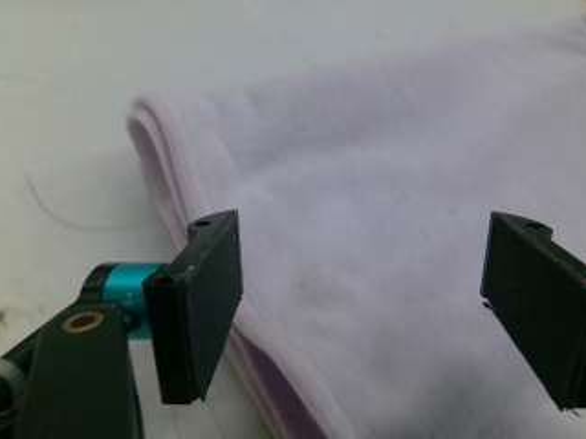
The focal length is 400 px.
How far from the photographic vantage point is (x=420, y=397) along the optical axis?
100 millimetres

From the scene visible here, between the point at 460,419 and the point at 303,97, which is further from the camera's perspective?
the point at 303,97

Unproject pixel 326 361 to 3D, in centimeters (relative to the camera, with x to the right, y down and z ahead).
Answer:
(0.9, 3.7, 10.3)

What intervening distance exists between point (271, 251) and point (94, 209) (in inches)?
2.64

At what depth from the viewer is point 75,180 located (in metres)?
0.15

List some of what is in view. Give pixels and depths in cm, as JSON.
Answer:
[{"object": "cloth", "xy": [376, 227], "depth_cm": 15.8}]

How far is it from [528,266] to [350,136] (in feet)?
0.39

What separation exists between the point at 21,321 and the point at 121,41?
0.514 ft

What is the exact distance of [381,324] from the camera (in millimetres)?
118

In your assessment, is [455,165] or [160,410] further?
[455,165]

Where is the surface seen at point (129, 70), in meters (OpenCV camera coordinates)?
(-0.080, -0.073, 0.201)

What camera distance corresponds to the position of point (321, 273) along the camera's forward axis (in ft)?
0.43

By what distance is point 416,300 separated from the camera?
0.423 feet

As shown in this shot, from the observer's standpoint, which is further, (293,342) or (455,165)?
(455,165)

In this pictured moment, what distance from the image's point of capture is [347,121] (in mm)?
191

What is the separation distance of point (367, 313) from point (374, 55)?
0.578 feet

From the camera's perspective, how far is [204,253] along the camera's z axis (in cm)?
7.9

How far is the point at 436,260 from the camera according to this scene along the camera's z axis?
0.15m
